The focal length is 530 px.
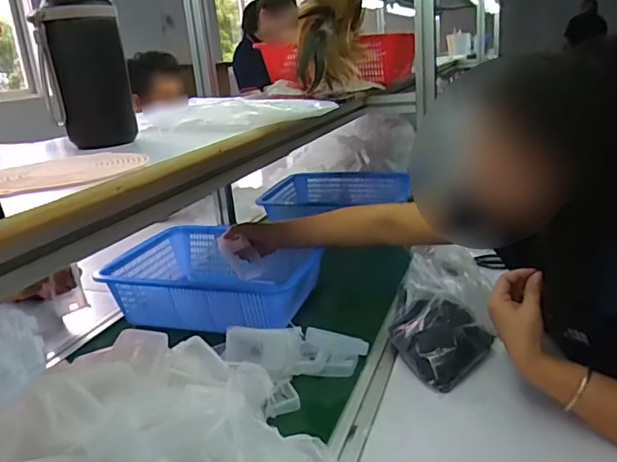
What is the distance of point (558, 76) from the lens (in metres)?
0.776

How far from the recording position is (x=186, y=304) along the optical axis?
3.153 ft

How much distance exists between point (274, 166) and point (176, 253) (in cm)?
127.2

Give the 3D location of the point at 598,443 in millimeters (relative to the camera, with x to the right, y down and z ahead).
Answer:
(342, 251, 621)

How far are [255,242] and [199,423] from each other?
0.682 meters

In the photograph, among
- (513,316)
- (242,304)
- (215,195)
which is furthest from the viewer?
(215,195)

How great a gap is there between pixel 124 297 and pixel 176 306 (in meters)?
0.142

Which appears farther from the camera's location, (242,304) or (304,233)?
(304,233)

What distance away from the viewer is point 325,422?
848 mm

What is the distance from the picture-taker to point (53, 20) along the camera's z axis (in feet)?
1.928

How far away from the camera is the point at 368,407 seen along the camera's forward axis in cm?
73.9

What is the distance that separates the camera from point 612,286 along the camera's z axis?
1100 mm

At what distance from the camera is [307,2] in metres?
1.120

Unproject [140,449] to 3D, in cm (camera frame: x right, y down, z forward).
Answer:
(-12.5, 16.3, 39.2)

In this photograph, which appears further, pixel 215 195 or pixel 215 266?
pixel 215 195

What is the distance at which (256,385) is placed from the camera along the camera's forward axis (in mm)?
689

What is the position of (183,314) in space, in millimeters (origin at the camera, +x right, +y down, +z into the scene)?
(-232, 155, 978)

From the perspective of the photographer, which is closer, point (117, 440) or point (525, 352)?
point (117, 440)

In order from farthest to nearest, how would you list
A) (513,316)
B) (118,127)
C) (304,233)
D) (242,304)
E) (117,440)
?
(304,233)
(242,304)
(513,316)
(118,127)
(117,440)

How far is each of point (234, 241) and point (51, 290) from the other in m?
0.365

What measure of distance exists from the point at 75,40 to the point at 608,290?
108.3 centimetres

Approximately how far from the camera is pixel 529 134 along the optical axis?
0.886m

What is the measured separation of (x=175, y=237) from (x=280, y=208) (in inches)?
13.95
